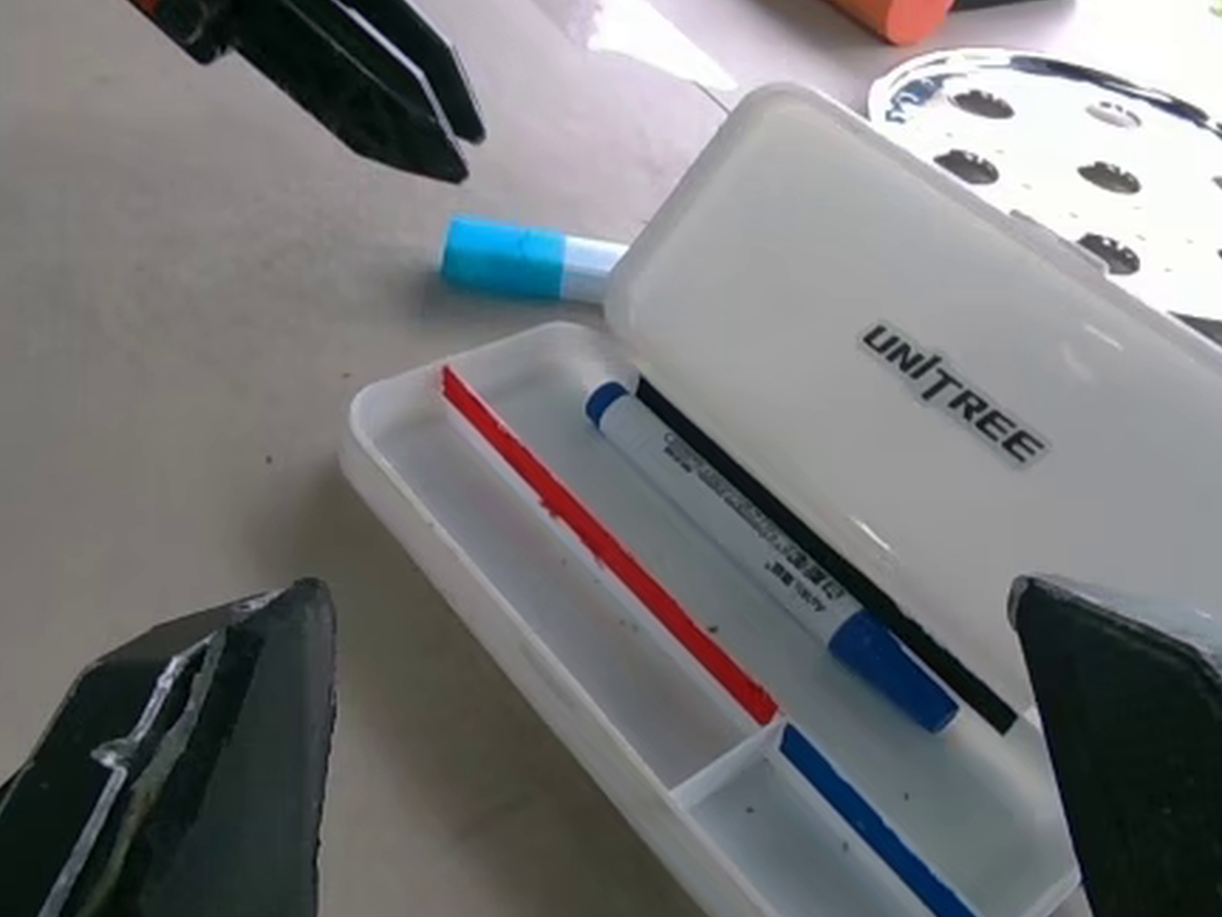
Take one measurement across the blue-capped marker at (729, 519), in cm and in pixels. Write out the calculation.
Real span ≈ 12.2 cm
Endpoints: (596, 395), (947, 723)
Apparent span = sqrt((947 - 596)^2 + (723 - 395)^2) = 480 px
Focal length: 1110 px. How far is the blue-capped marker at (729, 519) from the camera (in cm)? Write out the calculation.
Distance = focal length * real span / apparent span = 1110 * 12.2 / 480 = 28.2 cm
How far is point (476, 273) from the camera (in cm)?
33.1
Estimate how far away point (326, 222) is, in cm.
35.6
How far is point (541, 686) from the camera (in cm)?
24.2
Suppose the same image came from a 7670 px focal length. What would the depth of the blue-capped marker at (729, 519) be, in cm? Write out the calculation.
Distance = focal length * real span / apparent span = 7670 * 12.2 / 480 = 194.9 cm
